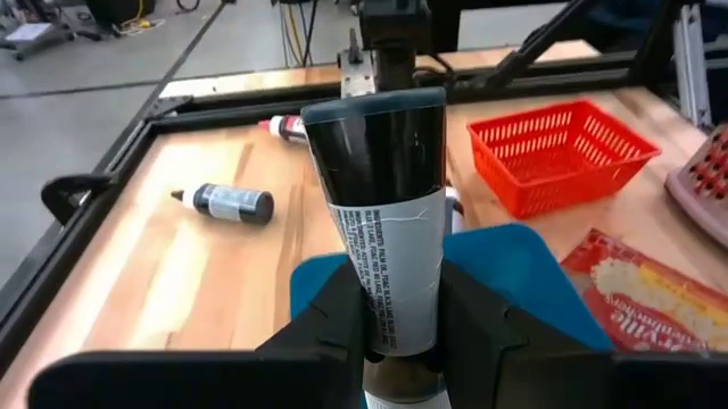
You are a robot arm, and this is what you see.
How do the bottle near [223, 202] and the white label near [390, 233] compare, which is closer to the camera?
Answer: the white label
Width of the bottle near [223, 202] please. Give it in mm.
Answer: 35 mm
